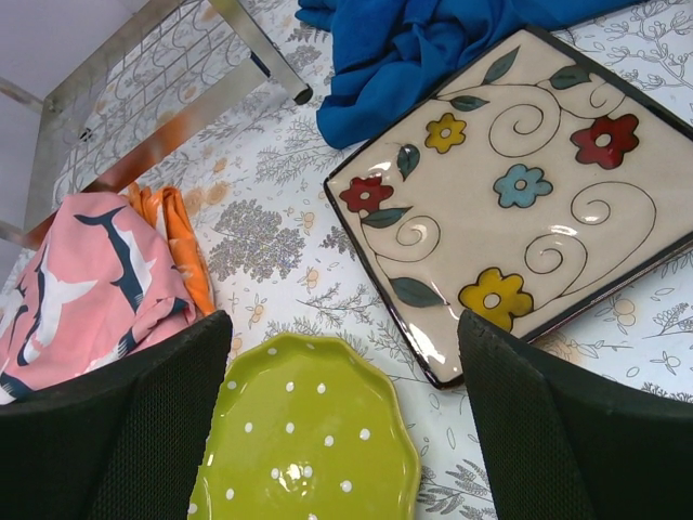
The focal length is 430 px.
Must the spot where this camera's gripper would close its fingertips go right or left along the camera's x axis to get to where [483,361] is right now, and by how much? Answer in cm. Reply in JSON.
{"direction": "right", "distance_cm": 4.1}

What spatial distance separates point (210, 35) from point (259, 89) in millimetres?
197

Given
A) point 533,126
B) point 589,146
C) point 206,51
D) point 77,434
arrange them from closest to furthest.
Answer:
point 77,434
point 589,146
point 533,126
point 206,51

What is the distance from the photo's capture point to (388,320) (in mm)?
319

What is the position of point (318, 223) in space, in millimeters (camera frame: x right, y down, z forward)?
(-25, -37, 387)

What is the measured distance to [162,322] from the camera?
350 mm

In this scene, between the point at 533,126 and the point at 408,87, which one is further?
the point at 408,87

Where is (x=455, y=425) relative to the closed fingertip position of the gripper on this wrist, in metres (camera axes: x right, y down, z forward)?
(0.070, 0.083, 0.120)

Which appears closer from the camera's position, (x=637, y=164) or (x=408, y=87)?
(x=637, y=164)

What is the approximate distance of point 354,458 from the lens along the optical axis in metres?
0.283

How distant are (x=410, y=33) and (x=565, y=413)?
1.202 feet

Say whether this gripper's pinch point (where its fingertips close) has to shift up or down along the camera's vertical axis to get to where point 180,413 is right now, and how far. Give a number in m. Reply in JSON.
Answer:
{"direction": "down", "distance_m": 0.018}

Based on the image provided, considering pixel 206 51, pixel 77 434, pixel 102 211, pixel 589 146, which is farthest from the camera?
pixel 206 51

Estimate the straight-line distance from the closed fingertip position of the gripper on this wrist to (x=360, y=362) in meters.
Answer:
0.149

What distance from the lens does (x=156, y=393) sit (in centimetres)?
9.3

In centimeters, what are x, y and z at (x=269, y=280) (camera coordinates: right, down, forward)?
(-7.1, 1.4, 39.2)

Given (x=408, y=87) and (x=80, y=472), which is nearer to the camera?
(x=80, y=472)

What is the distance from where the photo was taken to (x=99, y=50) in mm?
623

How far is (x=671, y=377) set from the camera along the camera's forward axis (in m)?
0.225

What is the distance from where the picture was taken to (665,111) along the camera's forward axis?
0.840 feet

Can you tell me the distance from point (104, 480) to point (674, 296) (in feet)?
0.921

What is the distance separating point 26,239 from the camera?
20.08 inches

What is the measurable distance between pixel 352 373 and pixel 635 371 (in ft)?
0.568

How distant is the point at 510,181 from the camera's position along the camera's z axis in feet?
0.987

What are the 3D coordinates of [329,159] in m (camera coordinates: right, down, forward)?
(-0.017, -0.101, 0.409)

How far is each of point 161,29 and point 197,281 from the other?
497mm

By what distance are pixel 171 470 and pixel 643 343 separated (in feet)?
0.817
